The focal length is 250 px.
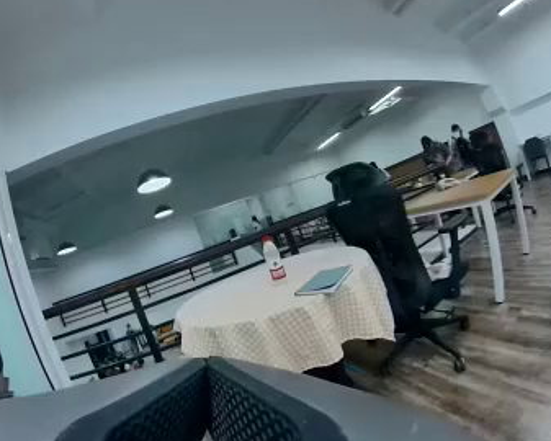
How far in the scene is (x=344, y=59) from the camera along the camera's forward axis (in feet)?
8.48

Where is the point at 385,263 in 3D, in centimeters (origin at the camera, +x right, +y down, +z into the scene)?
(55.6, 20.9, 124.1)

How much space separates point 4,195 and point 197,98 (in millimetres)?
1697

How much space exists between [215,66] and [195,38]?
1.170 feet

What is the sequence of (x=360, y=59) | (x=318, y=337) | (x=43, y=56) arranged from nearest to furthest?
1. (x=318, y=337)
2. (x=43, y=56)
3. (x=360, y=59)

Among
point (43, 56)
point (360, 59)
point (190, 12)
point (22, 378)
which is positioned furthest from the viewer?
point (360, 59)

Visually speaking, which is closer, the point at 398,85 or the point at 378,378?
the point at 378,378

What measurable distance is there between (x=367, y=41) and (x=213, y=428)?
3.80 metres

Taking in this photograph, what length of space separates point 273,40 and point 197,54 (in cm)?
83.2

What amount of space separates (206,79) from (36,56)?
61.61 inches

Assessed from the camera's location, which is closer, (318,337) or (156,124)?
(318,337)

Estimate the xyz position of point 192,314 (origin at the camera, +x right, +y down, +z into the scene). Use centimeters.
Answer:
(-35.9, 42.4, 100.9)

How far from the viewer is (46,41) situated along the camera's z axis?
130.6cm

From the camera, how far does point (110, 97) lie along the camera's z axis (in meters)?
1.57

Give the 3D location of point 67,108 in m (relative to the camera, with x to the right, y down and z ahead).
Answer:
(-1.572, -0.944, 1.417)

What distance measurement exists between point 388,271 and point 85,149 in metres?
2.26

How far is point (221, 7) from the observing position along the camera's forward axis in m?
2.05

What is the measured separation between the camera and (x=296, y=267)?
4.329 ft

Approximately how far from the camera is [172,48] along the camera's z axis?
1.81 m

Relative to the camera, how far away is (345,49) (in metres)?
2.63

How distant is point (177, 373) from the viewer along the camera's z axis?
0.08 m

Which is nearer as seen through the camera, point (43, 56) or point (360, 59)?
point (43, 56)

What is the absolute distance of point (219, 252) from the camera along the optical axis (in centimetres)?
182.5
